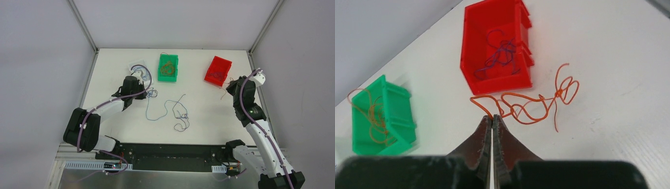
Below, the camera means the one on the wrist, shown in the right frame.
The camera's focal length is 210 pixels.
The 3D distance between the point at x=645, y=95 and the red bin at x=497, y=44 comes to 286 millimetres.
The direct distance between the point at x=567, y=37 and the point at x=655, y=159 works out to 239 millimetres.
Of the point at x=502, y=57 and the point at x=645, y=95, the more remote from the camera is the point at x=502, y=57.
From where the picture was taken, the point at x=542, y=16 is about 441 millimetres away.
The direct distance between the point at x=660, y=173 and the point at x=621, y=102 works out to 107 millimetres.
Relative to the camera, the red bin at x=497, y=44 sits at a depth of 456 millimetres.
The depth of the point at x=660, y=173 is 283 millimetres.
